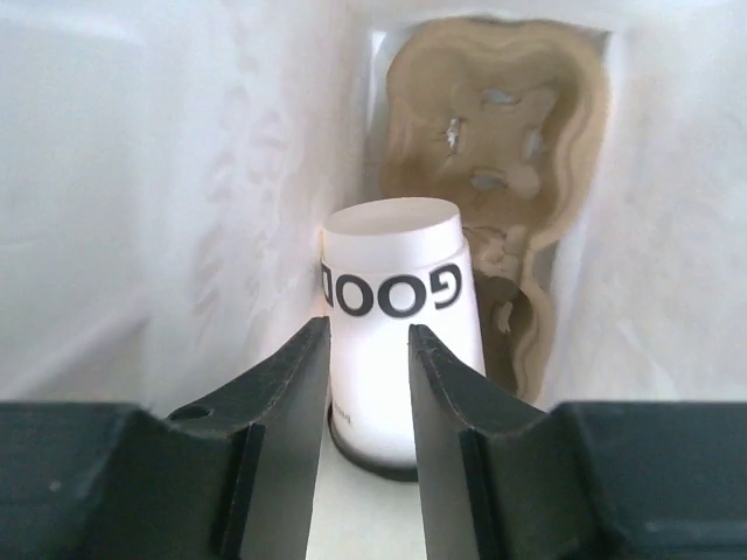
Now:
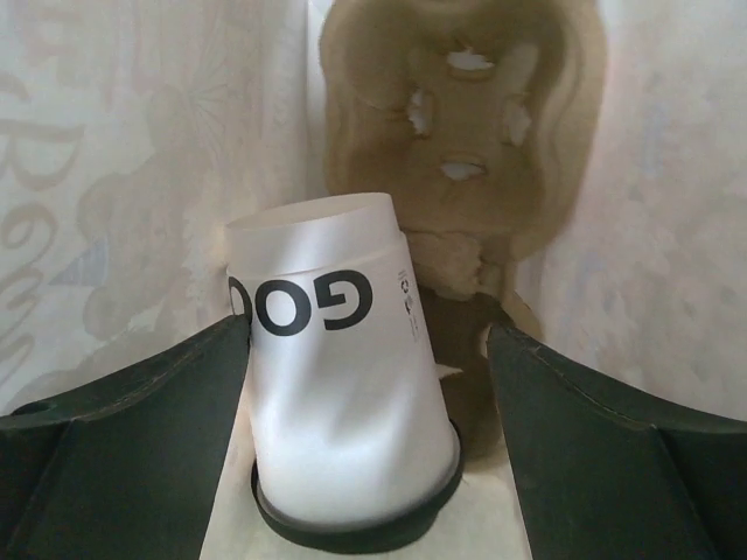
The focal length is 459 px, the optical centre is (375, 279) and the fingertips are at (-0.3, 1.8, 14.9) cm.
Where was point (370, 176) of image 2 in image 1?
[417, 183]
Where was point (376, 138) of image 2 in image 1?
[423, 153]
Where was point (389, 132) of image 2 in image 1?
[433, 149]
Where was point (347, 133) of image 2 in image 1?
[402, 147]
